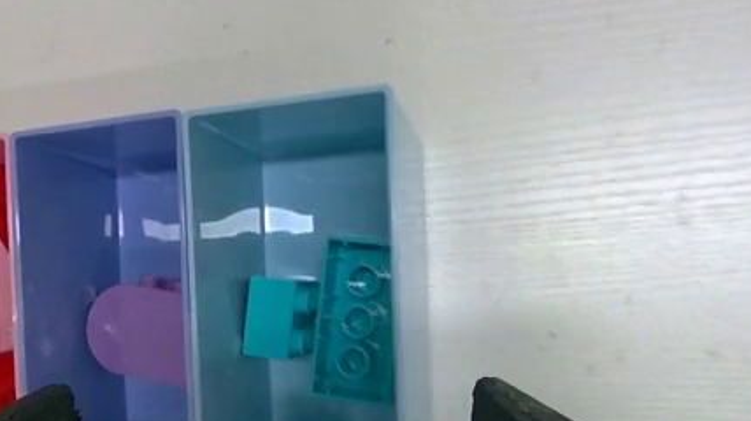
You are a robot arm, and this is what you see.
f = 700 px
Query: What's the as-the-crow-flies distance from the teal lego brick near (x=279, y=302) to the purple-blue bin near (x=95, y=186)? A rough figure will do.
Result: 0.11 m
